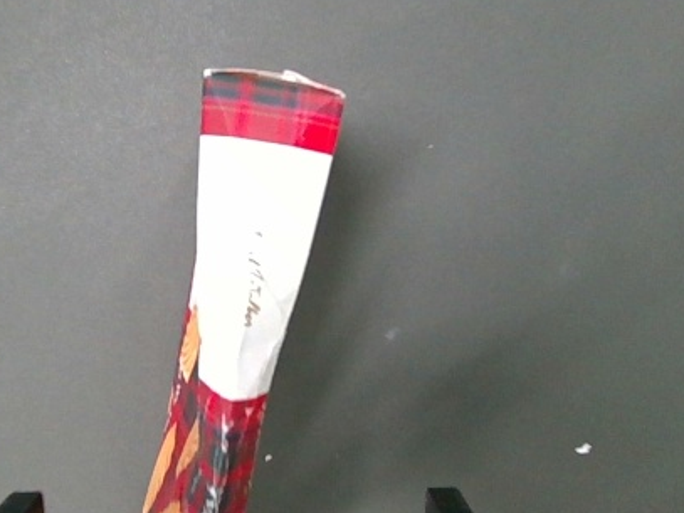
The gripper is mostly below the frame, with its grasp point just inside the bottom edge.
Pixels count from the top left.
Operator: fingertips—the red cookie box seen at (231, 380) distance?
(A) 0.06 m
(B) 0.03 m
(C) 0.02 m
Robot: B
